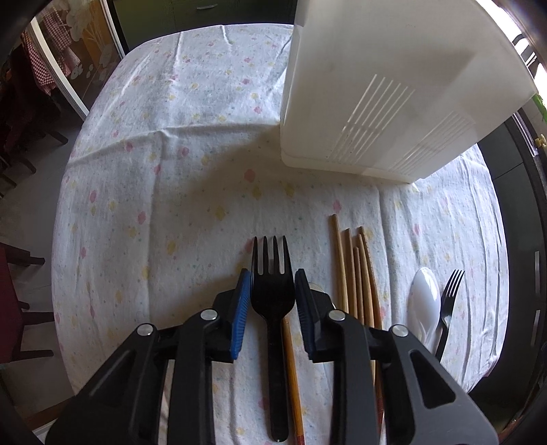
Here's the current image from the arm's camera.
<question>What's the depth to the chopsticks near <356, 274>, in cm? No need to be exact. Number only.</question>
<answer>14</answer>
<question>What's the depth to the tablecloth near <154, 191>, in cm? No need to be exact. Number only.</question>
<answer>14</answer>
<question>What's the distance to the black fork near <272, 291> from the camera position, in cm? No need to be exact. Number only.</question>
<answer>12</answer>
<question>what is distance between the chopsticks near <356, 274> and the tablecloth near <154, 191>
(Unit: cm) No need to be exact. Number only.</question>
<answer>16</answer>
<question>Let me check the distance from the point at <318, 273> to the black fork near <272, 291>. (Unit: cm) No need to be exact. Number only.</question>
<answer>4</answer>
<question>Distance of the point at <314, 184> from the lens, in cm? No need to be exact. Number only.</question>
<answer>15</answer>
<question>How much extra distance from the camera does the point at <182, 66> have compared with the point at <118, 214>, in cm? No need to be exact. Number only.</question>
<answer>5</answer>
